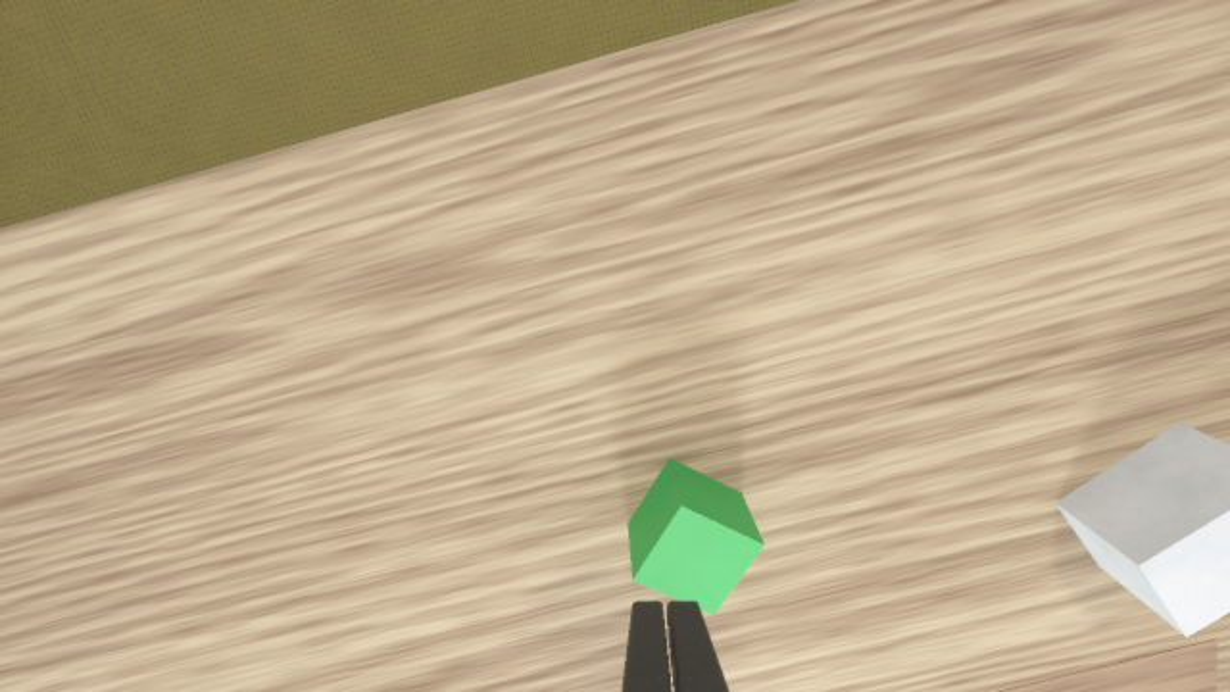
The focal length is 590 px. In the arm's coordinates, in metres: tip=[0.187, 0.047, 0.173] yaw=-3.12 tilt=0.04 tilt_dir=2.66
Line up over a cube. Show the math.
Cube: pixel (692, 537)
Where the gripper would land: (631, 391)
Gap right in the image: about 0.023 m
Gap up in the image: about -0.050 m
Image right, in the arm's axes = (cos(yaw), sin(yaw)) = (cos(-3.12), sin(-3.12)) = (-1.000, -0.022)
Image up, in the arm's axes = (-sin(yaw), cos(yaw)) = (0.022, -1.000)
Move = gap right * image right + gap up * image up = 0.023 * (-1.000, -0.022) + (-0.050) * (0.022, -1.000) = (-0.024, 0.049) m
Goal = tip + move = (0.187, 0.047) + (-0.024, 0.049) = (0.163, 0.096) m
Length of the move = sqrt((-0.024)^2 + 0.049^2) = 0.055 m
Lined up to begin with (within 0.02 m)? 0.055 >= 0.02, so no
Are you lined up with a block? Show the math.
Block: pixel (1163, 525)
Where the gripper would land: (631, 391)
Gap right in the image: about 0.228 m
Gap up in the image: about -0.055 m
Image right, in the arm's axes = (cos(yaw), sin(yaw)) = (cos(-3.12), sin(-3.12)) = (-1.000, -0.022)
Image up, in the arm's axes = (-sin(yaw), cos(yaw)) = (0.022, -1.000)
Move = gap right * image right + gap up * image up = 0.228 * (-1.000, -0.022) + (-0.055) * (0.022, -1.000) = (-0.229, 0.050) m
Goal = tip + move = (0.187, 0.047) + (-0.229, 0.050) = (-0.042, 0.097) m
Length of the move = sqrt((-0.229)^2 + 0.050^2) = 0.234 m
Lined up (within 0.02 m)? 0.234 >= 0.02, so no
